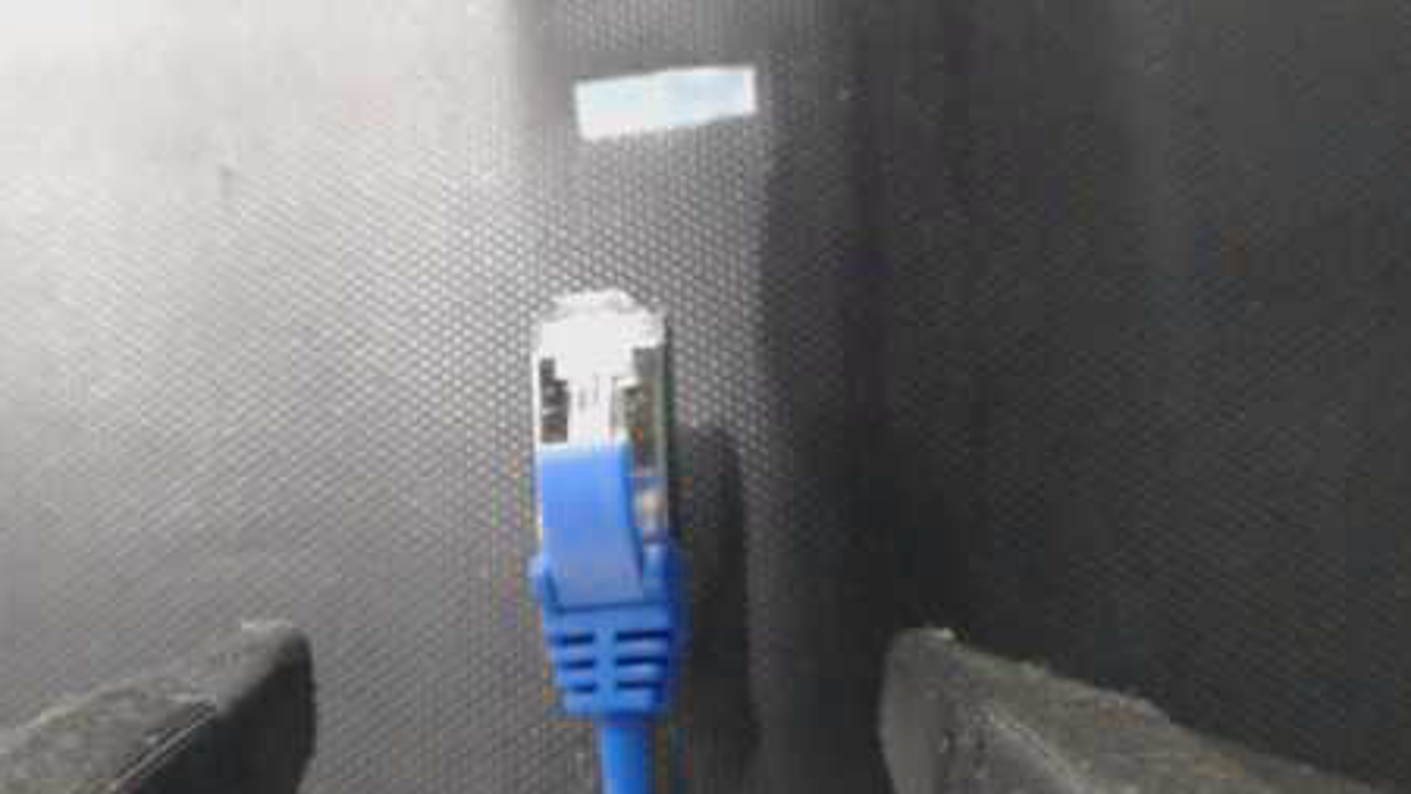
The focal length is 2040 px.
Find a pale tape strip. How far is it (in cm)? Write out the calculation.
Location: (669, 105)
Edge pixels: (574, 113), (757, 88)
Size in the image = √((757 − 574)² + (113 − 88)²) = 185 px
Actual size ≈ 1.8 cm
Depth = focal length × actual size ÷ size in the image = 2040 × 1.8 ÷ 185 = 19.8 cm
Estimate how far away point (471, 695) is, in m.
0.19
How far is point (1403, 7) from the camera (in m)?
0.19
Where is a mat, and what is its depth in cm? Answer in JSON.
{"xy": [61, 453], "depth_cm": 19.9}
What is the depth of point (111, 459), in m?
0.20
